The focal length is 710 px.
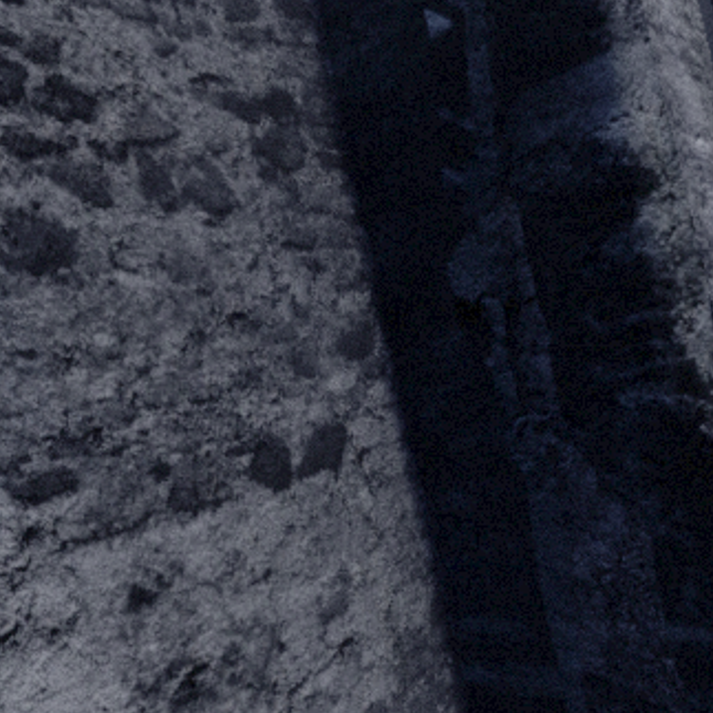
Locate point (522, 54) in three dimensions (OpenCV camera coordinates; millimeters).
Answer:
(470, -861, 2231)

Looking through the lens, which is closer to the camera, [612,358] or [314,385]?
[612,358]

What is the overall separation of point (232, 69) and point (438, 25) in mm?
660

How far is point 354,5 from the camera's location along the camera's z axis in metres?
2.58

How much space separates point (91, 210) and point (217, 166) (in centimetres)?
48

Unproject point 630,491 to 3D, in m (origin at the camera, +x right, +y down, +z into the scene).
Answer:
(0.81, 0.42, 2.16)

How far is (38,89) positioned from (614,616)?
2.22 meters

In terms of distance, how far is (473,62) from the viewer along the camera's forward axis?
233 centimetres

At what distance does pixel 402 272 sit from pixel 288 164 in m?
0.54

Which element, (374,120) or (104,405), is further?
(374,120)

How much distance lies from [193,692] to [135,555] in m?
0.40

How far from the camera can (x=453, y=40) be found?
236 cm

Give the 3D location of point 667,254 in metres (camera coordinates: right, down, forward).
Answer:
(0.83, -0.26, 2.03)

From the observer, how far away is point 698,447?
2.03 m

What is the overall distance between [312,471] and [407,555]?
552 mm

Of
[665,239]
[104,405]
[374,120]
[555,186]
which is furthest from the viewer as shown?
[374,120]

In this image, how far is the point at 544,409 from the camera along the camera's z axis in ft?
7.54

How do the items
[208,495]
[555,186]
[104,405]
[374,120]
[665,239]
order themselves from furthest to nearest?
[374,120]
[555,186]
[665,239]
[208,495]
[104,405]

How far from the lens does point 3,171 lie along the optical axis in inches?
64.5

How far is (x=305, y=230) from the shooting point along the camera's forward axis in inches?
94.3

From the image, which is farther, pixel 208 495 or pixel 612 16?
pixel 612 16

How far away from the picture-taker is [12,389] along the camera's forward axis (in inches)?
60.6

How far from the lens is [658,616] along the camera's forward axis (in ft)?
7.03
